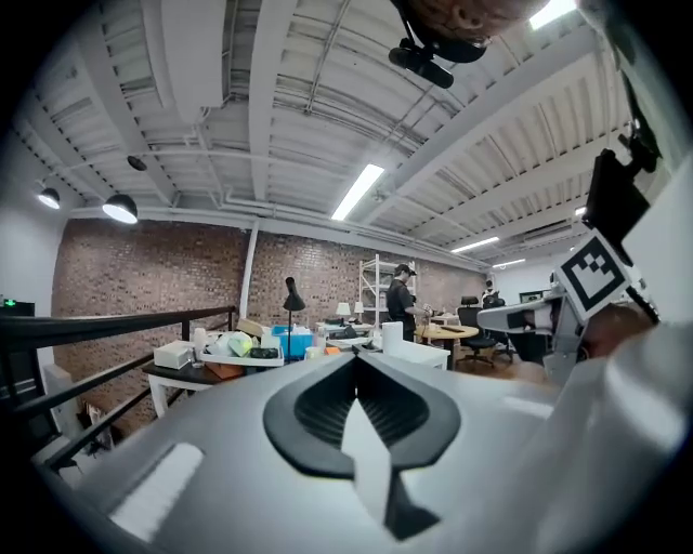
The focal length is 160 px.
In this picture, how far from the camera is point <448, 302>?
A) 4.49 metres
B) 2.57 metres
A)
Of the two, point <276, 198> and point <292, 341>, which is closest to the camera?
A) point <276, 198>
B) point <292, 341>
B)
How far away does point <300, 148> sit from the point where this was shot?
A) 1.73 metres
B) 0.91 metres
A)
how far point <276, 198> from point <448, 302>
A) 7.69 metres
B) 3.49 metres
C) 5.18 metres
C)
Work out how far point <290, 232> is from the camera's viewpoint.
A) 2.94 metres
B) 1.96 metres
A)
Distance of point <384, 271> from the lens?
A) 1.18 metres
B) 1.69 metres
C) 3.42 metres
D) 2.40 metres
C)
the depth at point <247, 261>?
A) 2.44 metres
B) 1.31 metres
A)
Give an estimate of the distance between point <290, 232> and point <384, 271>.
A) 2.05 metres
B) 1.25 metres
C) 5.52 metres
D) 3.36 metres
A)
